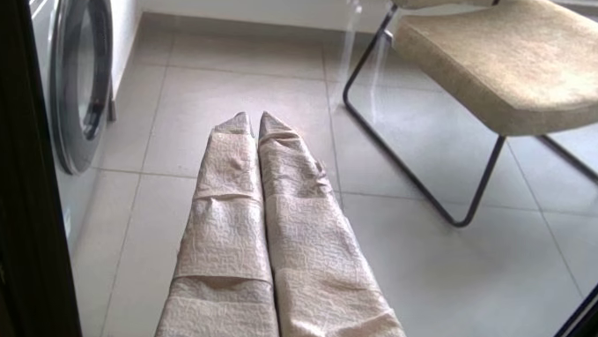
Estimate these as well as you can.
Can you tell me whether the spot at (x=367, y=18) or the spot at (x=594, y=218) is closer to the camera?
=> It's the spot at (x=594, y=218).
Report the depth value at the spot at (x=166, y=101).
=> 1.91 meters or so.
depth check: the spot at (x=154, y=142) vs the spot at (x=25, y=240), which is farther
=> The spot at (x=154, y=142), by depth.
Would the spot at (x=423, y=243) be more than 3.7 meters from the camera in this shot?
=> no
